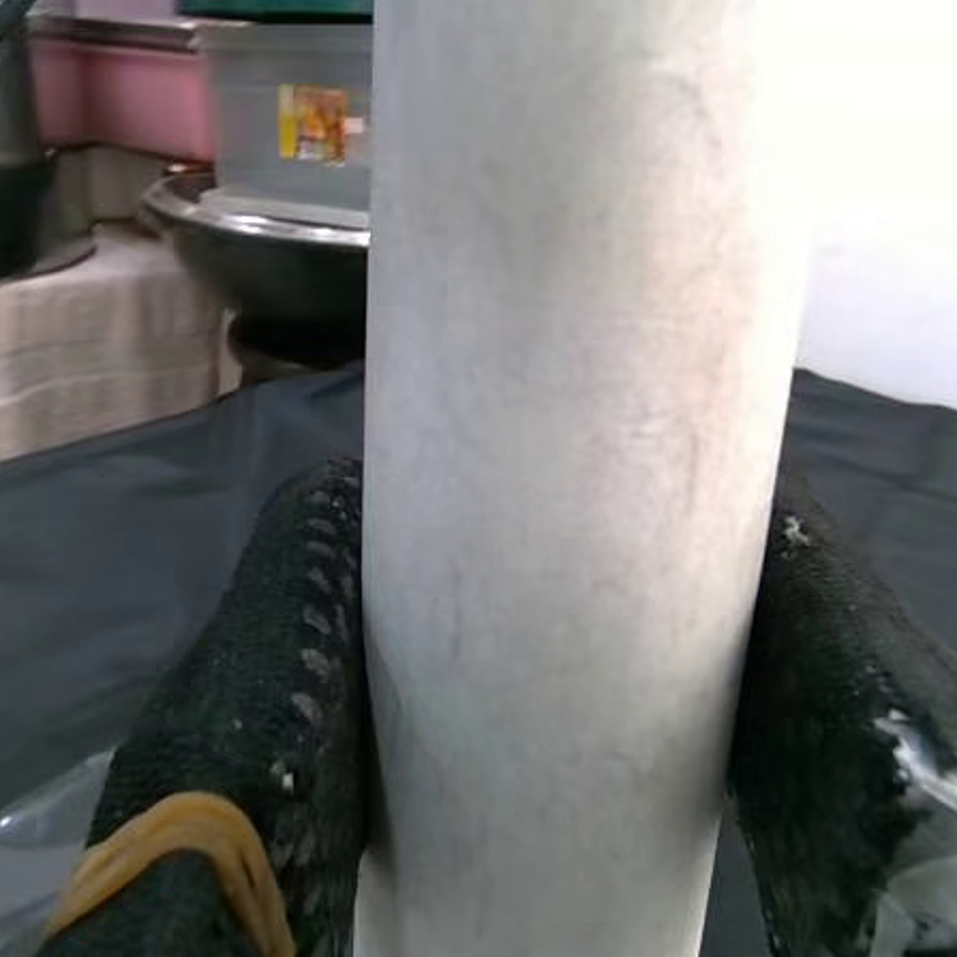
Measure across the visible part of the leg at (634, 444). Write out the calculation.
True size ≈ 3.1 cm
Edges: (367, 439), (780, 448)
Apparent size = √((780 − 367)² + (448 − 439)²) = 413 px
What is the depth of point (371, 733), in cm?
7.1
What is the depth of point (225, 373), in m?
0.87
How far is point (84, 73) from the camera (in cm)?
76.0
